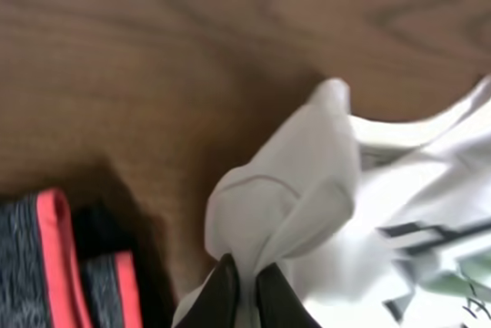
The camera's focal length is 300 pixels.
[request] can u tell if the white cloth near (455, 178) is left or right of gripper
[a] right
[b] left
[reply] [a] right
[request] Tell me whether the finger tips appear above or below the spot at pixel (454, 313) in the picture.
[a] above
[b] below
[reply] [a] above
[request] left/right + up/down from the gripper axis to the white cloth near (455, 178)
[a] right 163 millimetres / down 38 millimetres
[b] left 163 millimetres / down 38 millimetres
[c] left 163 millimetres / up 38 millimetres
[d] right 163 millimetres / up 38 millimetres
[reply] [a] right 163 millimetres / down 38 millimetres
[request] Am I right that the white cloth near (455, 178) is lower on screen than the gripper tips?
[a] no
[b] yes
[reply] [a] no
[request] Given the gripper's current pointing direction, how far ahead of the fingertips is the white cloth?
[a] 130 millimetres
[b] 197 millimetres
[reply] [a] 130 millimetres
